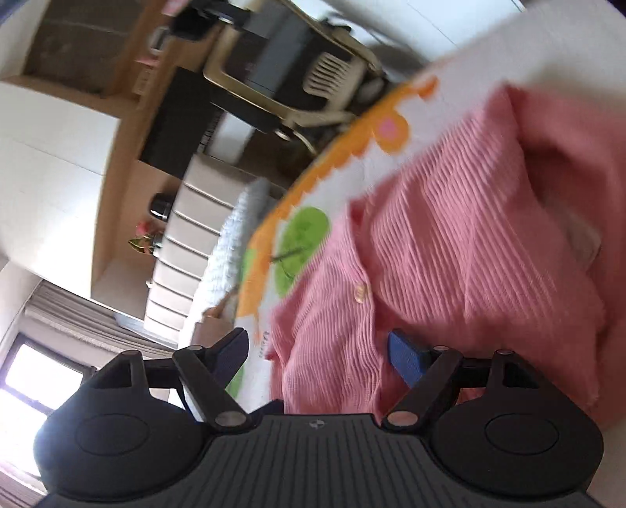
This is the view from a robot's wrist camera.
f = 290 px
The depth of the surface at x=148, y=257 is 204.4 cm.
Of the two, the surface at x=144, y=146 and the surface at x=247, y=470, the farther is the surface at x=144, y=146.
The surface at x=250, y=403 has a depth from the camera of 38.3 cm.
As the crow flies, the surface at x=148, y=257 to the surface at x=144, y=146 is 87.6 cm.
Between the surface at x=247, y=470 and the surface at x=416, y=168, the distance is 18.7 cm.
